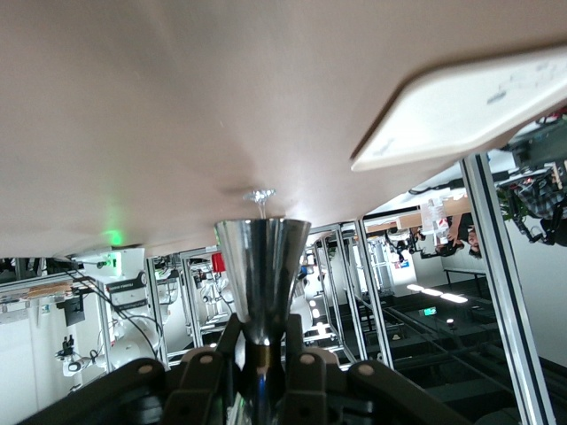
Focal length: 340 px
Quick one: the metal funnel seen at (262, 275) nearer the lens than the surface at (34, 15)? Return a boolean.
True
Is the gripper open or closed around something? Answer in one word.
Closed
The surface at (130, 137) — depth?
0.320 metres.
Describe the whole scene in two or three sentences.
The view is upside down, with a smooth tabletop filling the upper part and a white tray lying on it at the right. A dark gripper at the bottom edge holds a shiny metal cup in the middle. Behind it are metal frames, white robot arms, lights and some people in a large room.
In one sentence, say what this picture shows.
A black robot gripper holds a shiny metal cone-shaped cup near a plain tabletop, in an upside-down view of a room with robot equipment.
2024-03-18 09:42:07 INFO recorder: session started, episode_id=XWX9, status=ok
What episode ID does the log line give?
The episode ID is XWX9.
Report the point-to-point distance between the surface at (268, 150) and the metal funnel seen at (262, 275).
0.329 metres.
